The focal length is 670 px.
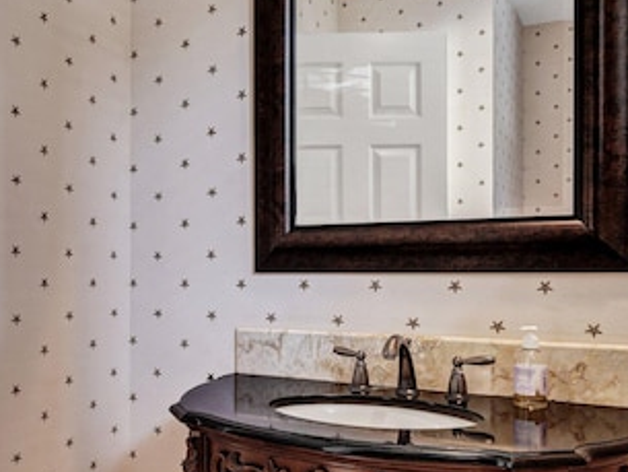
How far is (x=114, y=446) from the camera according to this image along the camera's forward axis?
188 cm

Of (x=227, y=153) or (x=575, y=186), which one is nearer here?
(x=575, y=186)

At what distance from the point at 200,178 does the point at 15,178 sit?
20.3 inches

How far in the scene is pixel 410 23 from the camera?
169 cm

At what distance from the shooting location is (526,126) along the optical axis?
5.12 ft

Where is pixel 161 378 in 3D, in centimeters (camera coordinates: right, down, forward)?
(-46, 42, 192)

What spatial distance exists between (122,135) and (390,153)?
805 mm

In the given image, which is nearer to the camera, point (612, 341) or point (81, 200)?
point (612, 341)

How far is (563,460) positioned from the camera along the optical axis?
105 cm

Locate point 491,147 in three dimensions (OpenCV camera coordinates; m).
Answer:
(0.39, -0.20, 1.59)

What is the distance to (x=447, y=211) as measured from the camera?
162 centimetres

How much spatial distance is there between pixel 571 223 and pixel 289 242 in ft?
2.15

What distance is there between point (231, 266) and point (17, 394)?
2.15 ft

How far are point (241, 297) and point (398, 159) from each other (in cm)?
55

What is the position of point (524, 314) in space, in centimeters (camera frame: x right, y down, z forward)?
(45, 18, 154)

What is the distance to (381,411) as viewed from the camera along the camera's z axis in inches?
58.6

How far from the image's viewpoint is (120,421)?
1911 millimetres

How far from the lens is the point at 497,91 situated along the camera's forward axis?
1603 millimetres

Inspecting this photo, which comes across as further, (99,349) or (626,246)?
(99,349)

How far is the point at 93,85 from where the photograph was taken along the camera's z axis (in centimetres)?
185

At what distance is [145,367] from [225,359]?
0.94ft
